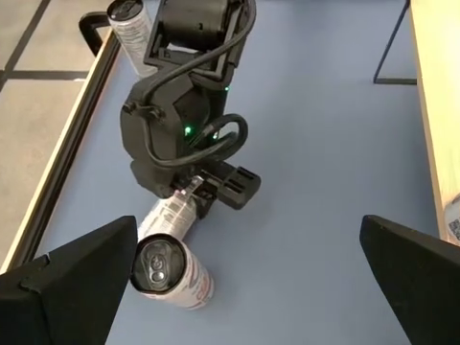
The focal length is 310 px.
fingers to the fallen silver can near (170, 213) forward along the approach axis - 0.245 meters
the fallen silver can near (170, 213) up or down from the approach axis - down
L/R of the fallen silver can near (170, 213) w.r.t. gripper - left
